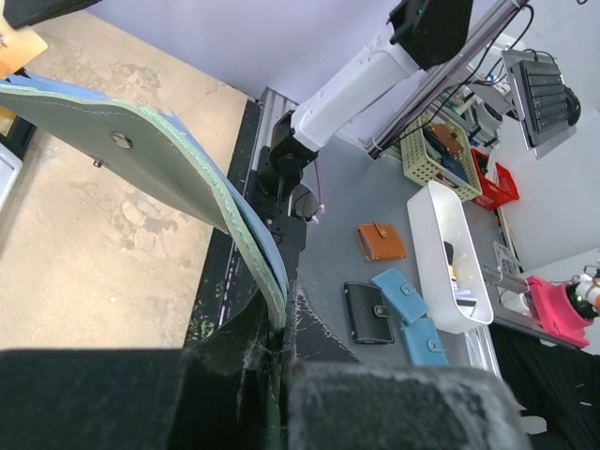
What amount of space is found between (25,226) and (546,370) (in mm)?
1148

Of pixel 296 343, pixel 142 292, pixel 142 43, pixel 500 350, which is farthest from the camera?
pixel 500 350

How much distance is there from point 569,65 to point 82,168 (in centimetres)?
282.7

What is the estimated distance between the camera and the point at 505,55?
0.61 meters

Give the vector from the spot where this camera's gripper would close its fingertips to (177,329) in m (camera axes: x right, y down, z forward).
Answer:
(-0.155, 0.106, 0.319)

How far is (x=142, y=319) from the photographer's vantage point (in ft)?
1.48

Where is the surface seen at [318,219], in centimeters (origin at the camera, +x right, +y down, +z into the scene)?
(2.6, -1.6, 70.1)

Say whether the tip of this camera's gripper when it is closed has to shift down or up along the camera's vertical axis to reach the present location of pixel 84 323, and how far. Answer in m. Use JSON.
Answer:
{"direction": "down", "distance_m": 0.086}

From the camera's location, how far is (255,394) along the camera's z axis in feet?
0.18

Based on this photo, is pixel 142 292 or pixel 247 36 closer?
pixel 142 292

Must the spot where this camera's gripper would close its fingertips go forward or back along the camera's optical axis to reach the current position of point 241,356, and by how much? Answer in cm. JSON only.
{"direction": "back", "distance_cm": 7.6}

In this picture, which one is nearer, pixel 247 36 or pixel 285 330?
pixel 285 330

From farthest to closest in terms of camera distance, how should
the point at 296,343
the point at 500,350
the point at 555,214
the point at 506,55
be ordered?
the point at 555,214, the point at 500,350, the point at 506,55, the point at 296,343

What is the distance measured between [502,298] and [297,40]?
0.77 metres

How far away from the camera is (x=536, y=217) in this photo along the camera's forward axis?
8.954ft

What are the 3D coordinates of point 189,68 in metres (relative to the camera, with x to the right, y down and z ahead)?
(-0.238, -0.330, 0.751)

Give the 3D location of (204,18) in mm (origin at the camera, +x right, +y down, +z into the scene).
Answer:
(-199, -419, 721)

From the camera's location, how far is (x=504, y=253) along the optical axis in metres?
2.73

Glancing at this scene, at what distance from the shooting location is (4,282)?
396 millimetres

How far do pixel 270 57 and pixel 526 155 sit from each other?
291.9 cm

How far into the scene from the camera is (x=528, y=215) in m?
2.79

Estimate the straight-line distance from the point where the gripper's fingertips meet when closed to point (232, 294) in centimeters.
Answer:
40.1

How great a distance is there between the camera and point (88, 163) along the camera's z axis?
522mm

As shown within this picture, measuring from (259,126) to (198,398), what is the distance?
30.42 inches

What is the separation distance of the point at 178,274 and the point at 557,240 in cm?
279.8

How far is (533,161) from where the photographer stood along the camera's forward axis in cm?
289.1

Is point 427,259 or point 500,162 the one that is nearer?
point 427,259
